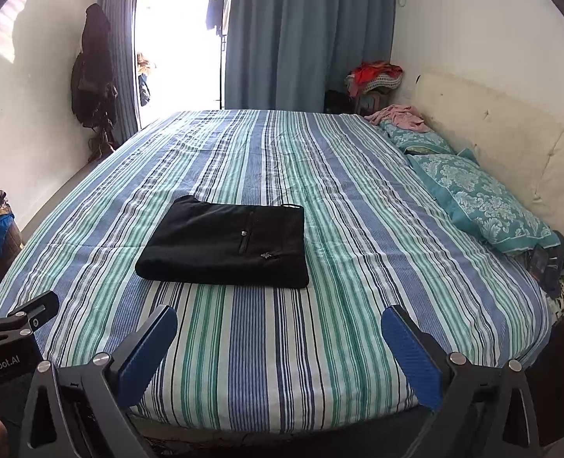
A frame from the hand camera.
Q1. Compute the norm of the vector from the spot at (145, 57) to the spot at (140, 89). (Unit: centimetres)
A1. Around 45.4 cm.

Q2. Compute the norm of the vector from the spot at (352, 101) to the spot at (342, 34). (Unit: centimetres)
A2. Around 77.3 cm.

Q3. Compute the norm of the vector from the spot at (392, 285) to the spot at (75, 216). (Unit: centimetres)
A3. Around 85.2 cm.

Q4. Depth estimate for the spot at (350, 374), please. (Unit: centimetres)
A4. It's 28.9 cm away.

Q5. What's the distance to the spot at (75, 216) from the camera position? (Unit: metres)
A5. About 0.521 m.

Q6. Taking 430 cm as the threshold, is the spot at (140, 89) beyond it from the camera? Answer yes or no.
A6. no

